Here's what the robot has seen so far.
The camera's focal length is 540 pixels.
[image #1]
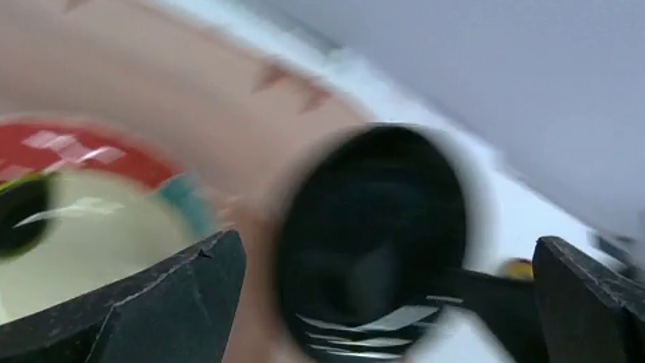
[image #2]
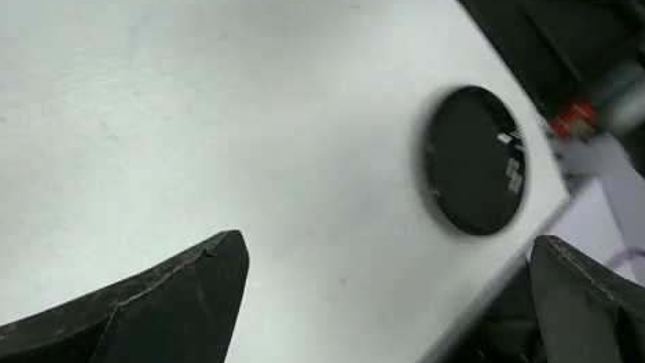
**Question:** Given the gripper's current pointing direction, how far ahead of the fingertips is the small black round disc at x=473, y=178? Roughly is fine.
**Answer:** 27 centimeters

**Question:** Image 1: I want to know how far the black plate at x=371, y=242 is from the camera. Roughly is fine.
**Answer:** 33 centimeters

